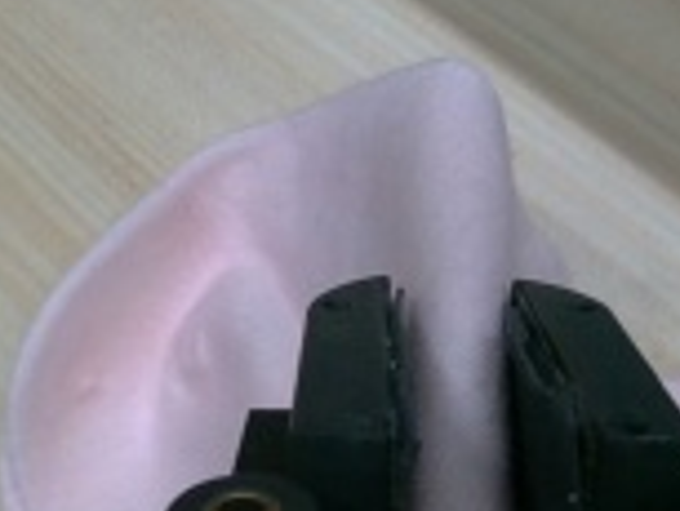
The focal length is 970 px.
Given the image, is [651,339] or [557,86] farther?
[557,86]

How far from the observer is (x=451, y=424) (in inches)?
3.60

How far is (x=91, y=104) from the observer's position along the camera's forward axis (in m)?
0.19

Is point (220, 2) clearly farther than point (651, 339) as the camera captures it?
Yes

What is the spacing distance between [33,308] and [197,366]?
4.6cm

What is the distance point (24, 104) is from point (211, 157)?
55 millimetres

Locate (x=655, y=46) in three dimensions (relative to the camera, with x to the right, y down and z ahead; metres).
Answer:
(0.061, -0.040, 0.186)

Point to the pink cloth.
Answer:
(215,331)

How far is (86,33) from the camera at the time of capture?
19.4 cm

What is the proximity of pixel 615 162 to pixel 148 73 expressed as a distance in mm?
89

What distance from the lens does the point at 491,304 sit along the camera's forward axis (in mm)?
97

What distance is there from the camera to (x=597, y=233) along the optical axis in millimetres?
167

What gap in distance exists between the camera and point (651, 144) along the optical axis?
0.17 metres

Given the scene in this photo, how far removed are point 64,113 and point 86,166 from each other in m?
0.01

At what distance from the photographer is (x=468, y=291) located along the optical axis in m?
0.10

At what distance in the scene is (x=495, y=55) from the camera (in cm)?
18.6

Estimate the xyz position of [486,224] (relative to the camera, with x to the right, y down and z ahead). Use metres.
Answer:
(0.015, -0.003, 0.100)
